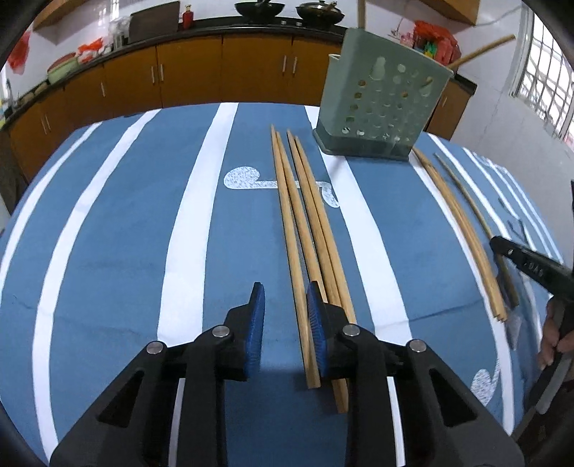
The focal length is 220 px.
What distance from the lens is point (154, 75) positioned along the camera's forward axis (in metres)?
0.863

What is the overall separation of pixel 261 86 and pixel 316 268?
130.9 cm

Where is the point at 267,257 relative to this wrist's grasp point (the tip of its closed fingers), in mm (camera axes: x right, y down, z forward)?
(-12, -19, 17)

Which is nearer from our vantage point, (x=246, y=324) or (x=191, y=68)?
(x=246, y=324)

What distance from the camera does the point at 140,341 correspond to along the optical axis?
3.94 inches

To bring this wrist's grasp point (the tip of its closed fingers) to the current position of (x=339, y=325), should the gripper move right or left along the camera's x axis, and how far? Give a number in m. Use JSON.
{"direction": "right", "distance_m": 0.021}

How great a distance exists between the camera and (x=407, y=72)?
152 millimetres

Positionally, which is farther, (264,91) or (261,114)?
(264,91)

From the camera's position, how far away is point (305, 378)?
0.103m

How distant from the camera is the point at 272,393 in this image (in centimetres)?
9.6

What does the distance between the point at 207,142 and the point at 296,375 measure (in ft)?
0.784

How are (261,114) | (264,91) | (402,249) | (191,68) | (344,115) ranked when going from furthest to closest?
(264,91), (191,68), (261,114), (344,115), (402,249)

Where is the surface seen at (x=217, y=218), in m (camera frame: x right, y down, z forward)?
(-0.052, -0.011, 0.163)

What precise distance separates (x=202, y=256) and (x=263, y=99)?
131.9 cm

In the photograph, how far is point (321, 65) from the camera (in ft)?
3.353

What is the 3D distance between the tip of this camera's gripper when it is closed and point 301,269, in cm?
2.0

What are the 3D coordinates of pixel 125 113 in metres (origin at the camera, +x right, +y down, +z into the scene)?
(-1.030, -0.769, 0.984)

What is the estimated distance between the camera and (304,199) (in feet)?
0.600

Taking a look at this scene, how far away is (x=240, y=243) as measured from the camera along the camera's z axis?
0.152m

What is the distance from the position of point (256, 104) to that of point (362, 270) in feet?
0.951

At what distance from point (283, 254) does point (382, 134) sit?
0.612 feet

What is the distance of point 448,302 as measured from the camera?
0.454 ft

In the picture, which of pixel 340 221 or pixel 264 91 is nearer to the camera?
pixel 340 221

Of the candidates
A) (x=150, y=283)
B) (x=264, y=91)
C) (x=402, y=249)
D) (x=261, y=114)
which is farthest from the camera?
(x=264, y=91)

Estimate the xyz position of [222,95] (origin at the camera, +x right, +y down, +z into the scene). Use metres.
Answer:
(-0.377, -0.819, 1.092)

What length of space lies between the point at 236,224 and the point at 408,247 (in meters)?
0.141

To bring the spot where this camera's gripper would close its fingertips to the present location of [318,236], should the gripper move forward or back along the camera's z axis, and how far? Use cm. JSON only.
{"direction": "forward", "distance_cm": 2.7}
